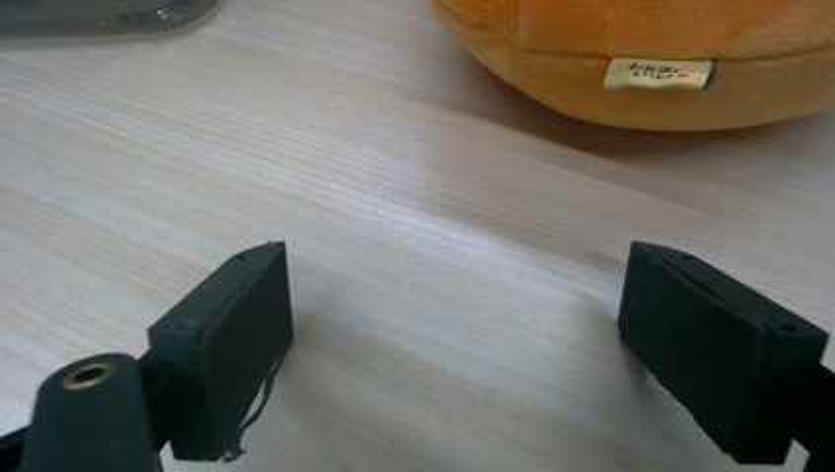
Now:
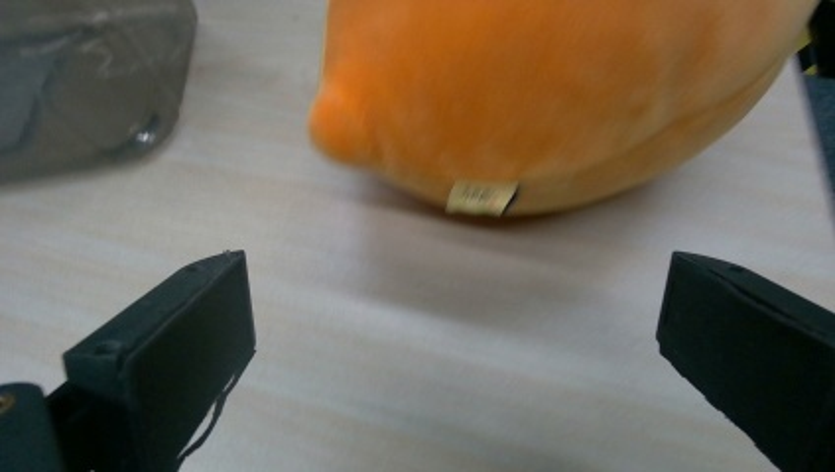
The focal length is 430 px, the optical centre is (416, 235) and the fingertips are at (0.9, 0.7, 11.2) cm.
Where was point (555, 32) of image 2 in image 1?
out of view
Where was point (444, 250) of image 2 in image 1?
[547, 173]
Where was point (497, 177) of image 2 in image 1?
[683, 52]
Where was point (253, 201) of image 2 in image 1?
[308, 91]
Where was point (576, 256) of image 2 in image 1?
[717, 198]
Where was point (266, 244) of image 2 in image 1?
[322, 141]
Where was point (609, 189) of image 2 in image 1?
[797, 110]
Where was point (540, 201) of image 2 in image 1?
[715, 108]
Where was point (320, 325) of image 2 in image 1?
[387, 239]
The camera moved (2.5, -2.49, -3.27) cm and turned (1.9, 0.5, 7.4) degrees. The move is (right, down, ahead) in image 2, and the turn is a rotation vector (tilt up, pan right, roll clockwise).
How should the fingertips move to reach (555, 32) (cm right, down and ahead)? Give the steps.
Match in image 1: out of view, so can't triangulate
Depth by eye: about 9.6 cm
Right of the camera = (x - centre x) * depth / focal length = (555 - 416) * 9.6 / 430 = 3.1 cm
Down from the camera = (y - centre y) * depth / focal length = (32 - 235) * 9.6 / 430 = -4.5 cm
From the fingertips = (right, down, depth) - fingertips = (3.1, -4.5, 9.6) - (0.9, 0.7, 11.2) = (2.2, -5.2, -1.6) cm
Between the fingers? no
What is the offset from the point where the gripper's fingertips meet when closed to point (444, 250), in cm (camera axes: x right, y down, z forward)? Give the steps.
Match in image 1: (547, 173)
Lens distortion: small
Corrected for the turn = (547, 173) rotated by (-1.9, -0.5, -7.4) degrees = (534, 172)
Disparity in x = 534 - 444 = 90 px
Pixels from centre = 534 - 416 = 118 px
Depth = (focal length * move right - pixels from centre * move ahead) / disparity = (430 * 2.5 - 118 * (-3.27)) / 90 = (1075 - (-385.86)) / 90 = 1460.86 / 90 = 16.2 cm
Right of the camera = (x - centre x) * depth / focal length = (444 - 416) * 16.2 / 430 = 1.1 cm
Down from the camera = (y - centre y) * depth / focal length = (250 - 235) * 16.2 / 430 = 0.6 cm
From the fingertips = (right, down, depth) - fingertips = (1.1, 0.6, 16.2) - (0.9, 0.7, 11.2) = (0.2, -0.1, 5.0) cm
Between the fingers? no
